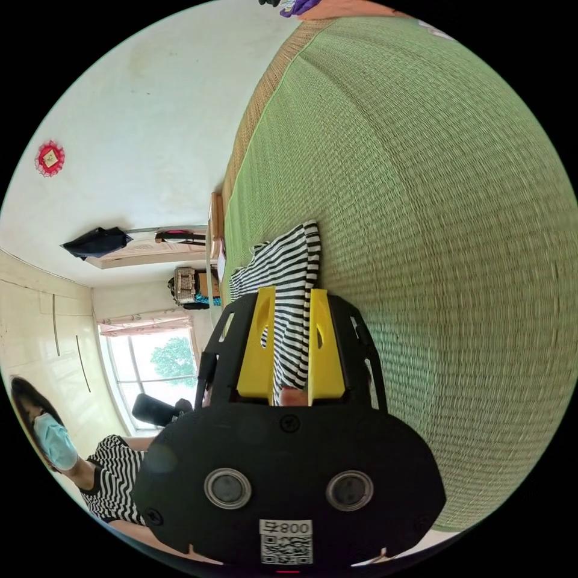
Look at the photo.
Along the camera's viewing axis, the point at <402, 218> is 106 millimetres out.
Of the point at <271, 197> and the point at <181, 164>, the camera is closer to the point at <271, 197>.
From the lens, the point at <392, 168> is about 101 millimetres away.
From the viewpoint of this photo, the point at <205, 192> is 1017 millimetres away.
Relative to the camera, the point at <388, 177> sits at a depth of 107 millimetres.
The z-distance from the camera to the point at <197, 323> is 3246 millimetres.
